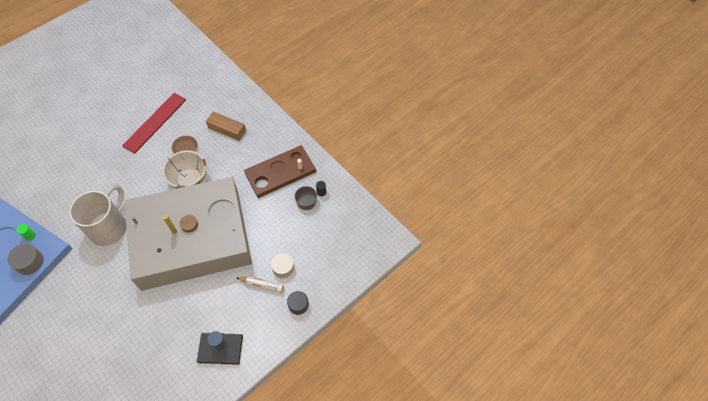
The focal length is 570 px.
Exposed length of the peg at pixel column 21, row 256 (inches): 1 in
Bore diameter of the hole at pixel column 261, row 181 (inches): 1 in
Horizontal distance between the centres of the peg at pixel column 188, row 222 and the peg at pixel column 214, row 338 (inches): 9 in
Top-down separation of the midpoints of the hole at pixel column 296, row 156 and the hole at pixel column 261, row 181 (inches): 4 in
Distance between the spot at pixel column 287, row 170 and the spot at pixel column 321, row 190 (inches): 3 in
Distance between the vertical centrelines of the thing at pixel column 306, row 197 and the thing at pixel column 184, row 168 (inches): 10 in
